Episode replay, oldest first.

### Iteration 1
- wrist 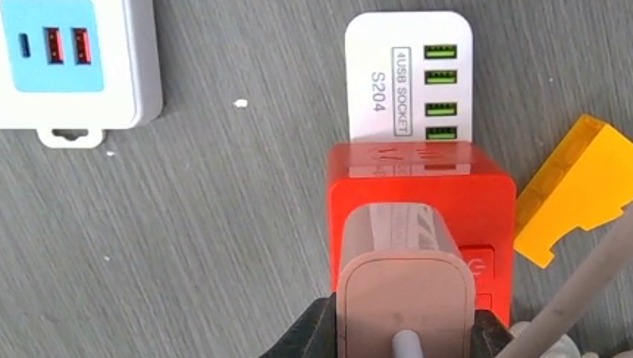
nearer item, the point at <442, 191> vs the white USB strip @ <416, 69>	The point at <442, 191>.
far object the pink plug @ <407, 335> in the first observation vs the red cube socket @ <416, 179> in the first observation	The red cube socket.

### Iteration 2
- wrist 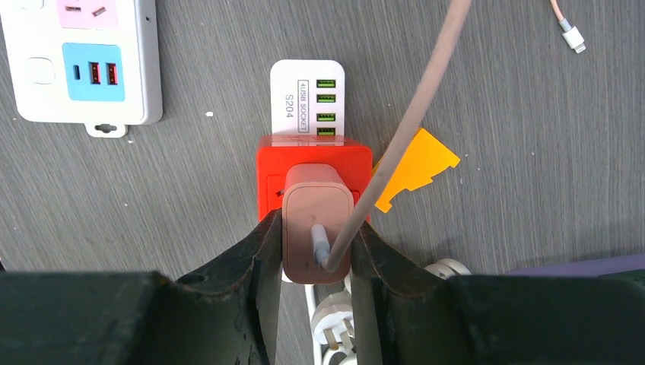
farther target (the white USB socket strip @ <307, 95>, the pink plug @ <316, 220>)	The white USB socket strip.
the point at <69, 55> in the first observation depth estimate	259 millimetres.
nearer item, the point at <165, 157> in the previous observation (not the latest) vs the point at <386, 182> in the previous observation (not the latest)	The point at <386, 182> in the previous observation (not the latest).

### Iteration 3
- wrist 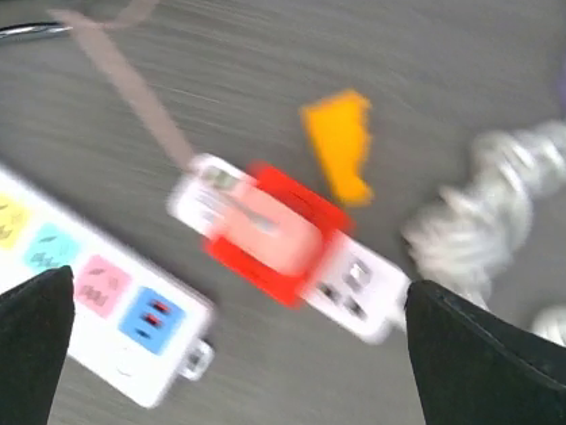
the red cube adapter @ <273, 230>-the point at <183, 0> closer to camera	The red cube adapter @ <273, 230>.
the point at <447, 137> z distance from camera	407 millimetres.
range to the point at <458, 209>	362 millimetres.
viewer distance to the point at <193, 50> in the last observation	429 millimetres.
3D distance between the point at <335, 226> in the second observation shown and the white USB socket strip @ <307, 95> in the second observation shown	116 millimetres.

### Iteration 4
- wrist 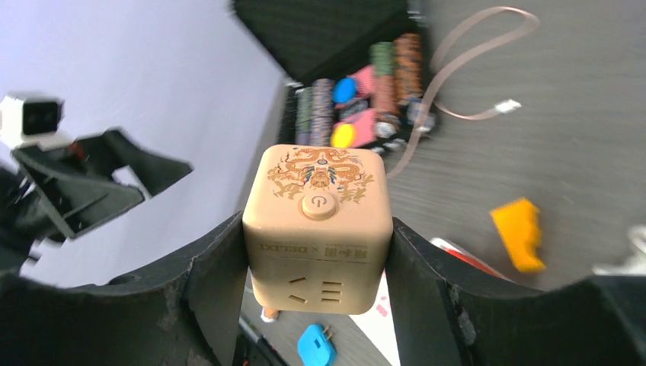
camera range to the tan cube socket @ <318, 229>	118 millimetres.
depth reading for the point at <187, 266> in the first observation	307 millimetres.
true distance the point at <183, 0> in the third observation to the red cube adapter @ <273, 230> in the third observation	248 millimetres.

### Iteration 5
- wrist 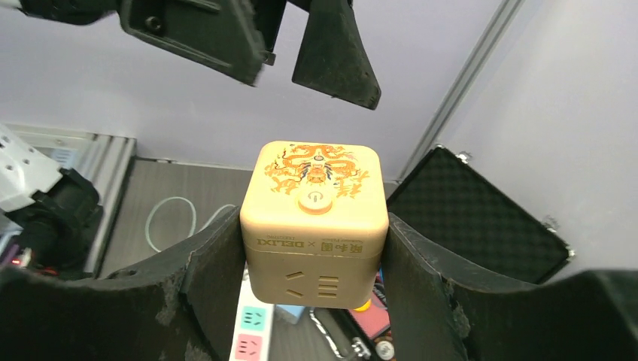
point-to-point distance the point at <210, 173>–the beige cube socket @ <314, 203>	654 millimetres.

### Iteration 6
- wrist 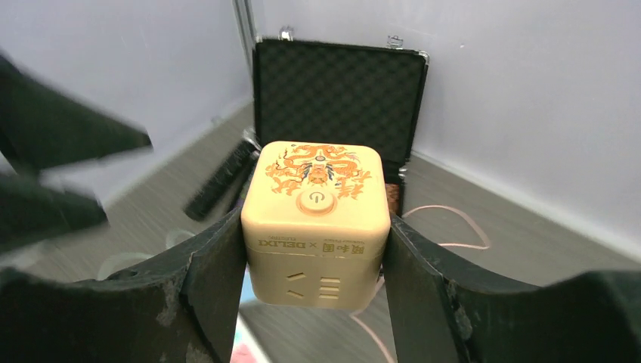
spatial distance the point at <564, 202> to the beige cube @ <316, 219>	618 millimetres.
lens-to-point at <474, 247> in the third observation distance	354 millimetres.
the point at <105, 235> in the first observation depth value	307 millimetres.
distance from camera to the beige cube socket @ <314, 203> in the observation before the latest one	121 millimetres.
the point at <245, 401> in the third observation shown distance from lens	391 millimetres.
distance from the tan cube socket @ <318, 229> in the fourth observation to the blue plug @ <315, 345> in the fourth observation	456 millimetres.
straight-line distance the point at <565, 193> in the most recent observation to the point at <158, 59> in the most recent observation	792 millimetres.
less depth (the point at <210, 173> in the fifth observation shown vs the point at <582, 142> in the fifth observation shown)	The point at <582, 142> in the fifth observation shown.
